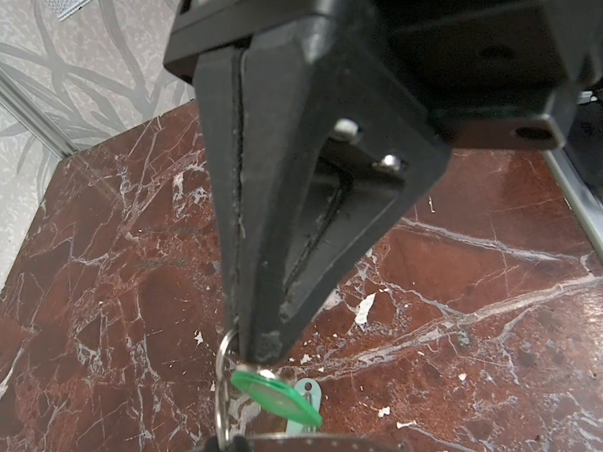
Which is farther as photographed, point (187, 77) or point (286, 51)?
point (187, 77)

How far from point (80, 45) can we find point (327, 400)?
66.2 cm

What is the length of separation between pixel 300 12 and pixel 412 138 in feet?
0.141

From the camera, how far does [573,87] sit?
0.317 ft

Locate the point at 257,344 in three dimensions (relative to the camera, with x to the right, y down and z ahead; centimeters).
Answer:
(-1.3, 3.1, 10.0)

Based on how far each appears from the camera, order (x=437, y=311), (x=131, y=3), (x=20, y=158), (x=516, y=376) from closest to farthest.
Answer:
(x=516, y=376)
(x=437, y=311)
(x=131, y=3)
(x=20, y=158)

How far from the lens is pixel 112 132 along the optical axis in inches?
28.68

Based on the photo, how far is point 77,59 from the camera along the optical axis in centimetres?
61.3

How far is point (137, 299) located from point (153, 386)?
107 millimetres

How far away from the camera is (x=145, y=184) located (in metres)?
0.525

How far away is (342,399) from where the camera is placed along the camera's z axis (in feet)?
0.915

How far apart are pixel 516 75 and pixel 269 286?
7.0cm

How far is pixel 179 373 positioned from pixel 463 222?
0.277m

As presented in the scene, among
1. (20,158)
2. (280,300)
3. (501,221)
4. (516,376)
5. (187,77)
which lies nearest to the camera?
(280,300)

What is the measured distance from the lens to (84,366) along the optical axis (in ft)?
1.212

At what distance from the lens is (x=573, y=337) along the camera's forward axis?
0.864ft

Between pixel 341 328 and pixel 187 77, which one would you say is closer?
pixel 187 77

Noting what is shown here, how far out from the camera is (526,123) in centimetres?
9.6

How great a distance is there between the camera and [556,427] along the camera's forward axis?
0.240m

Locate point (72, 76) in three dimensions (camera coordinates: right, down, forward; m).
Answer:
(-0.429, -0.262, 0.633)

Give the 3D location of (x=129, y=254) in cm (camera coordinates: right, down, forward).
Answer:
(-22.7, 3.4, 44.9)

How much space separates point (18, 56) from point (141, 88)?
0.725ft

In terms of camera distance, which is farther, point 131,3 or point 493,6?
point 131,3
